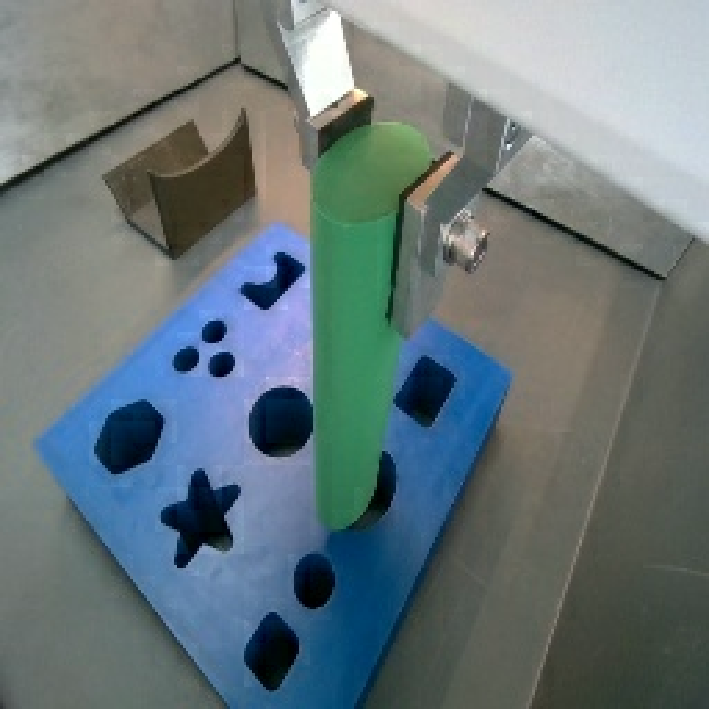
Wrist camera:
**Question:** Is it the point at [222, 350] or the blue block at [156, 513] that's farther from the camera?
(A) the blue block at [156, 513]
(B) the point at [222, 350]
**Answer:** (B) the point at [222, 350]

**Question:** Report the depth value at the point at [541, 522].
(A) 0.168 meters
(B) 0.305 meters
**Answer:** (B) 0.305 meters

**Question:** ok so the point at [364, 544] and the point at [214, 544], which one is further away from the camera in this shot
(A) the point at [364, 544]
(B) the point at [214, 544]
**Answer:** (B) the point at [214, 544]

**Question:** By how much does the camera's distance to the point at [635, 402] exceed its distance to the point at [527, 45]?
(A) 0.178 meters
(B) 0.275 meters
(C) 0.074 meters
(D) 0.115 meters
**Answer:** (B) 0.275 meters

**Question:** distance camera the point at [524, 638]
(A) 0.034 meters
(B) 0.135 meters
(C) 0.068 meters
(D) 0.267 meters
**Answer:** (D) 0.267 meters

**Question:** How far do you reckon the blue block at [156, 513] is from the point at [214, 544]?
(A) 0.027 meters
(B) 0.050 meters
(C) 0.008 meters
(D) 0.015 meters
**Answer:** (B) 0.050 meters

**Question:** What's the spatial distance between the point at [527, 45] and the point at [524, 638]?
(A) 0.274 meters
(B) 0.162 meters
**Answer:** (A) 0.274 meters

